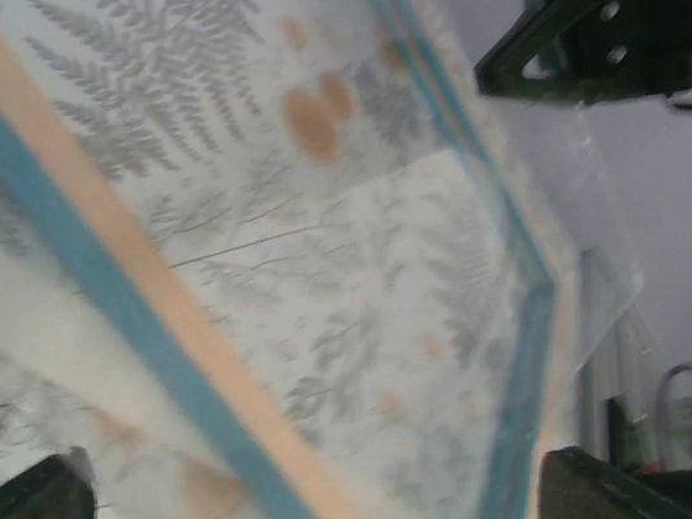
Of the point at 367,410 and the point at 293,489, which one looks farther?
the point at 367,410

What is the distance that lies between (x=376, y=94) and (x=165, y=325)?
9.67 inches

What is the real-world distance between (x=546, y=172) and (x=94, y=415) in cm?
58.7

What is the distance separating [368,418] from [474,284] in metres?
0.162

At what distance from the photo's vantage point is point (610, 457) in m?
0.483

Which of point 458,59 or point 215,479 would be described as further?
point 458,59

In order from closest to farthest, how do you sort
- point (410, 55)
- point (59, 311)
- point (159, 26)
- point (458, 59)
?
point (59, 311) → point (159, 26) → point (410, 55) → point (458, 59)

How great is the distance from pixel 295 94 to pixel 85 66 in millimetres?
118

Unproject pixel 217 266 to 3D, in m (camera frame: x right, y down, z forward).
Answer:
(-0.047, 0.002, 0.203)

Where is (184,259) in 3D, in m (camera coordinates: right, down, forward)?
(-0.056, 0.000, 0.191)

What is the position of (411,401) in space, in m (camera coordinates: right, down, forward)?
(0.031, 0.069, 0.275)

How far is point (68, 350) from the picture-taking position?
14.7 cm

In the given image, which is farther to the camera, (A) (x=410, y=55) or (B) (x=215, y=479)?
(A) (x=410, y=55)

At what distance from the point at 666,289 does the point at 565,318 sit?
0.845 ft

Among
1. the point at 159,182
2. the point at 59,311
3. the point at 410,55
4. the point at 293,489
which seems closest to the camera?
the point at 59,311

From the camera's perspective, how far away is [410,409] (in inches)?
10.68

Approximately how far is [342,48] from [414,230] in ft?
0.384

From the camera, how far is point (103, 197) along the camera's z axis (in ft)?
0.485

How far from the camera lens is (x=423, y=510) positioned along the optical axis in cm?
25.3

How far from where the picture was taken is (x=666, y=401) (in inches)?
28.46

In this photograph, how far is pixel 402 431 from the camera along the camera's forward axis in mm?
261

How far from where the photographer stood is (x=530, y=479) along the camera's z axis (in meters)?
0.332

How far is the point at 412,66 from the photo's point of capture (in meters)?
0.419
